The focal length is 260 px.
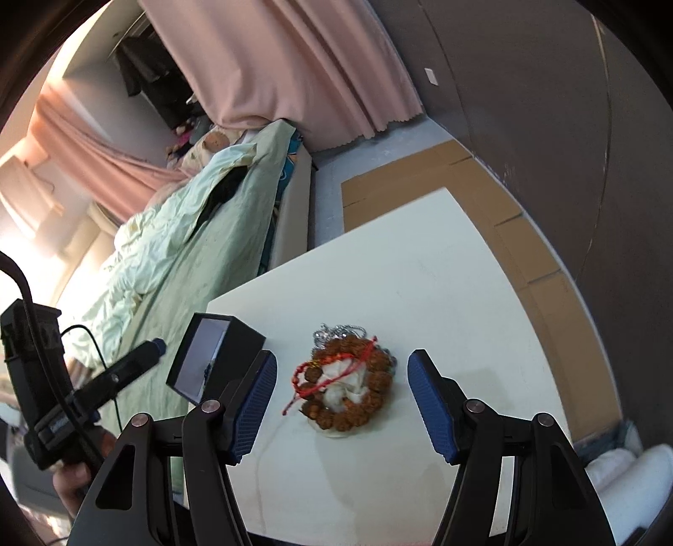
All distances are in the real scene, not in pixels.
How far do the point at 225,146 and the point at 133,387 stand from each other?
165.0 cm

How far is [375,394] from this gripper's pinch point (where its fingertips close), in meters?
0.080

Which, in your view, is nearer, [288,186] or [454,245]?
[454,245]

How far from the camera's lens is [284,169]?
1.025m

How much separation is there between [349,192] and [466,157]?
609 millimetres

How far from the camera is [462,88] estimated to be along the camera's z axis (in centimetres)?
66.3

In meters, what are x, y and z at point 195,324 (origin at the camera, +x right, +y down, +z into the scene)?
(-0.205, 0.049, 0.327)

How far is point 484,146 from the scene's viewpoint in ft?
2.589

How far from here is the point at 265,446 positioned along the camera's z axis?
0.747 ft

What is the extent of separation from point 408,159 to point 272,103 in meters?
0.874

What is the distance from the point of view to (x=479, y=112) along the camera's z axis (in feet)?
2.171

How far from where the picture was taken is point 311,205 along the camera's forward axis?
4.255 ft

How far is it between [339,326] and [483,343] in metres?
0.145

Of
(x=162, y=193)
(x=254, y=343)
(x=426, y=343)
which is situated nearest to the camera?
(x=426, y=343)

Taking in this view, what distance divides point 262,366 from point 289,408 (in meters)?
0.162

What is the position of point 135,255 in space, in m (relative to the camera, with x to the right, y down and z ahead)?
(-0.999, -0.166, 0.972)

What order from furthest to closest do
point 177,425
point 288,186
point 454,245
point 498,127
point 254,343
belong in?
point 288,186, point 498,127, point 254,343, point 454,245, point 177,425

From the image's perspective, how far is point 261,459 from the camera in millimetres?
219

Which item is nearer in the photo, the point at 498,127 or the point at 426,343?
the point at 426,343

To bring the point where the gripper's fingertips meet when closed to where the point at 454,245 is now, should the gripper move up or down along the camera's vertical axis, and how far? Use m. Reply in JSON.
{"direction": "up", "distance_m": 0.081}

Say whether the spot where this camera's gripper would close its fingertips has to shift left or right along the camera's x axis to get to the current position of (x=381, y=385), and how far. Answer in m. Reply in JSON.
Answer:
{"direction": "right", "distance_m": 0.031}

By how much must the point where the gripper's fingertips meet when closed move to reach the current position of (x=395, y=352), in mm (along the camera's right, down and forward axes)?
(48, 20, 93)

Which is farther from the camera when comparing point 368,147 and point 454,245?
point 368,147

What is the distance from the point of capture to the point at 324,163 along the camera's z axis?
1.613 meters

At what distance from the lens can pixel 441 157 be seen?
3.476 feet

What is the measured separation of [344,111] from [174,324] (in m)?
1.464

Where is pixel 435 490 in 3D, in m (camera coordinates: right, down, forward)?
(0.070, 0.147, 0.137)
